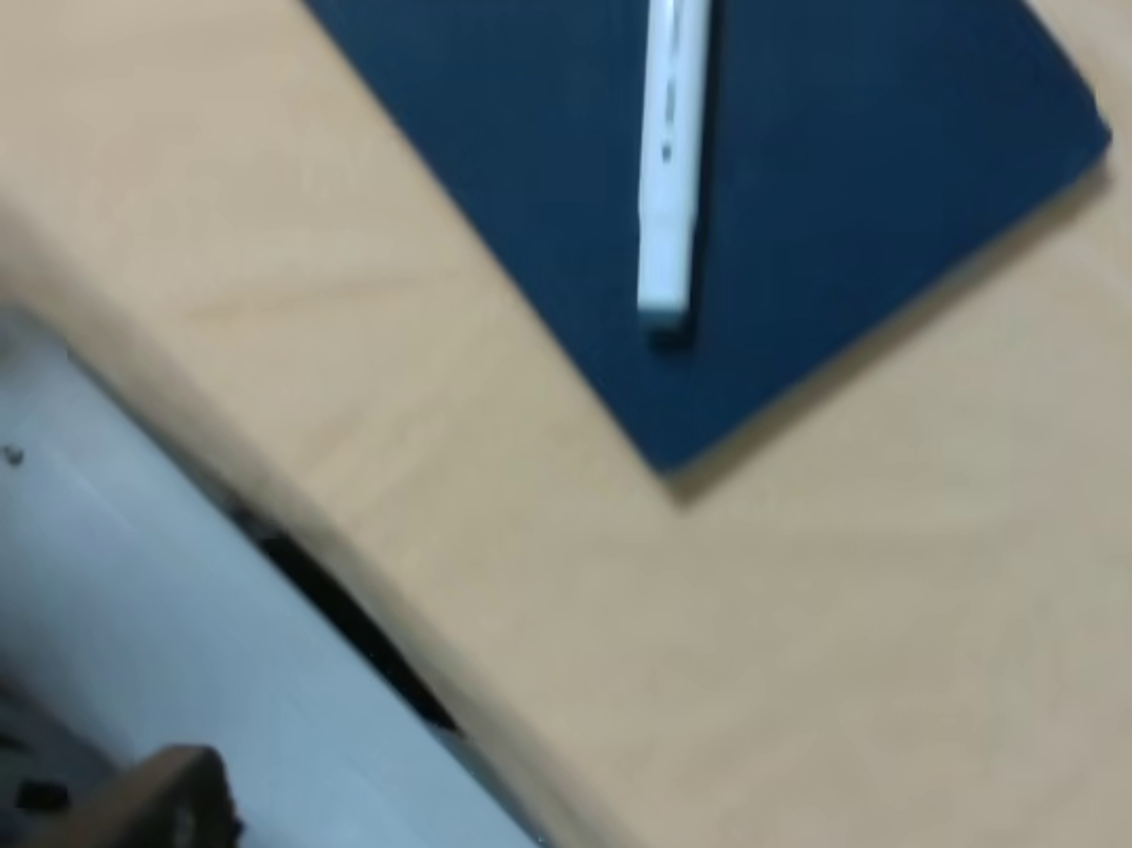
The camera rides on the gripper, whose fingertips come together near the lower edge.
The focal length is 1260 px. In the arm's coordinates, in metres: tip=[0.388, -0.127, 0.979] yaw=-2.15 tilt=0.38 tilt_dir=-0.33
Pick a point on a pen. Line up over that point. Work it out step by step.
Pen: pixel (665, 43)
Going straight down, the gripper lands at: (767, 595)
Gap right in the picture ~ -0.026 m
Gap up in the picture ~ 0.149 m
Picture right, in the arm's axes = (cos(yaw), sin(yaw)) = (cos(-2.15), sin(-2.15)) = (-0.547, -0.837)
Picture up, in the arm's axes = (-sin(yaw), cos(yaw)) = (0.837, -0.547)
Move = gap right * picture right + gap up * picture up = -0.026 * (-0.547, -0.837) + 0.149 * (0.837, -0.547) = (0.139, -0.060) m
Goal = tip + move = (0.388, -0.127) + (0.139, -0.060) = (0.527, -0.187) m
Length of the move = sqrt(0.139**2 + (-0.060)**2) = 0.151 m
Lined up before the move (within 0.02 m)? 0.151 >= 0.02, so no
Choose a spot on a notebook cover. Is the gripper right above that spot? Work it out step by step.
Notebook cover: pixel (891, 131)
Going straight down, the gripper lands at: (767, 595)
Gap right in the picture ~ 0.035 m
Gap up in the picture ~ 0.128 m
Picture right, in the arm's axes = (cos(yaw), sin(yaw)) = (cos(-2.15), sin(-2.15)) = (-0.547, -0.837)
Picture up, in the arm's axes = (-sin(yaw), cos(yaw)) = (0.837, -0.547)
Move = gap right * picture right + gap up * picture up = 0.035 * (-0.547, -0.837) + 0.128 * (0.837, -0.547) = (0.088, -0.099) m
Goal = tip + move = (0.388, -0.127) + (0.088, -0.099) = (0.476, -0.226) m
Length of the move = sqrt(0.088**2 + (-0.099)**2) = 0.132 m
Lined up (within 0.02 m)? 0.132 >= 0.02, so no
